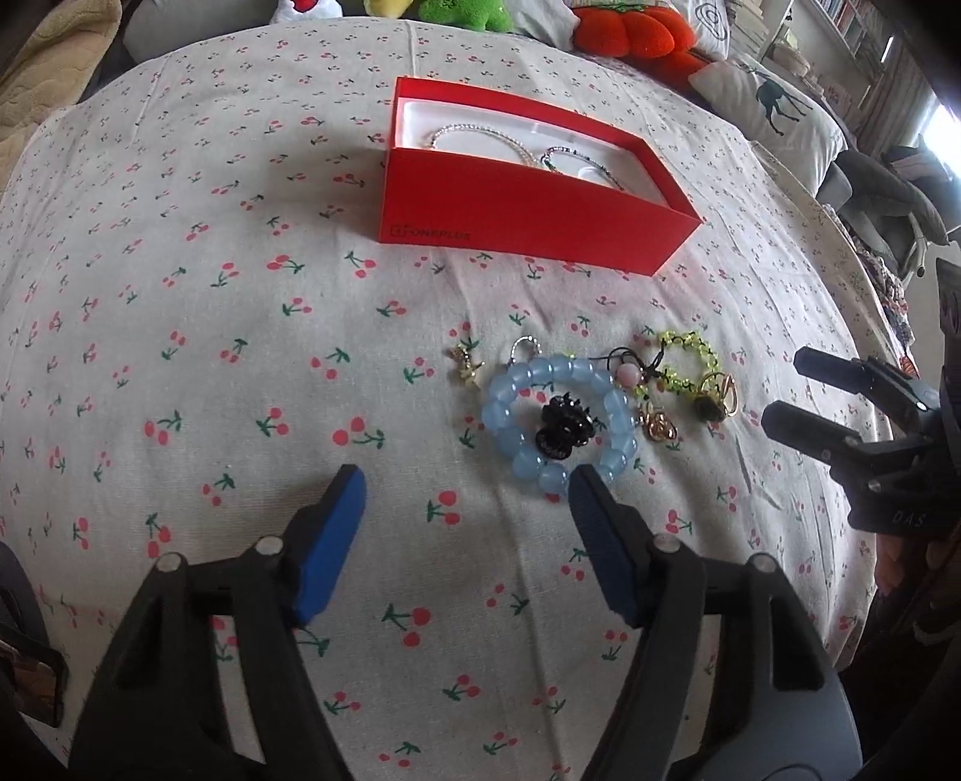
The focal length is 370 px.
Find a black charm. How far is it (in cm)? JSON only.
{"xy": [569, 426], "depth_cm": 14.2}
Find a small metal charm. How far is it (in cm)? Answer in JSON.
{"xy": [468, 370], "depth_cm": 15.0}
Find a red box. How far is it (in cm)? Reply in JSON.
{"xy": [442, 199], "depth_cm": 15.4}
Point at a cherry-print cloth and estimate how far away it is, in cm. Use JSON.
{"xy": [211, 331], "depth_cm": 12.7}
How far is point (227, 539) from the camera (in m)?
0.099
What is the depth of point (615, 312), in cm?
18.5
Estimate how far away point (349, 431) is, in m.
0.128
